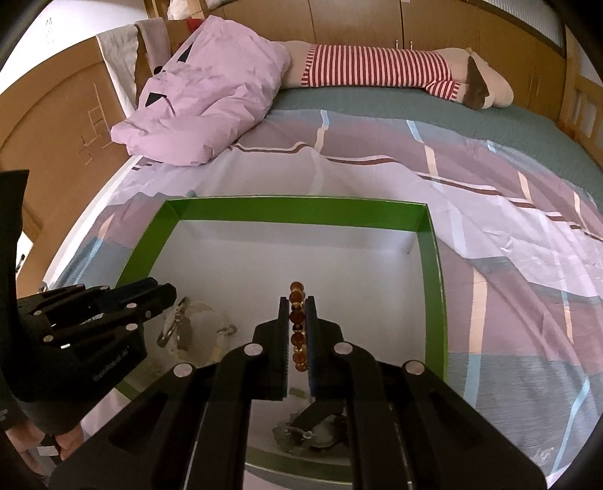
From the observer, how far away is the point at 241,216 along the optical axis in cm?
23.3

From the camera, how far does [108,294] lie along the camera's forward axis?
0.400 feet

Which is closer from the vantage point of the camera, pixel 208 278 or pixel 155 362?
pixel 155 362

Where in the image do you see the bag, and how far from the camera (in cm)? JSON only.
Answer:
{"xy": [200, 332], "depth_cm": 20.5}

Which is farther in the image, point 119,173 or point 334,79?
point 334,79

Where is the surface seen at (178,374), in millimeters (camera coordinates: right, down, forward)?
(-40, 43, 61)

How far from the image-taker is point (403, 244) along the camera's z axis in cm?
21.4

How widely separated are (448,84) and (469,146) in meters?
0.42

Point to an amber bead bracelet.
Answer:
(297, 320)

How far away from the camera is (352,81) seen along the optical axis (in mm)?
622

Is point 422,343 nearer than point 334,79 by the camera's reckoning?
Yes

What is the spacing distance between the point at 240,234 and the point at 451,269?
23.0 centimetres

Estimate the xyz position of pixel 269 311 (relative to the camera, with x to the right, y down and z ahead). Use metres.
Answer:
(-0.027, 0.062, 0.213)

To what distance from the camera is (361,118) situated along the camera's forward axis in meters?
0.43

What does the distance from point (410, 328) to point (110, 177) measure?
2.368ft

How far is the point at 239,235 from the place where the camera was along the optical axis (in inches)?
10.18

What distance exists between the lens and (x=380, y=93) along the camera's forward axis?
0.58m

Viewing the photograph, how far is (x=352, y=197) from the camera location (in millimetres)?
188

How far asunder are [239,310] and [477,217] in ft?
1.03
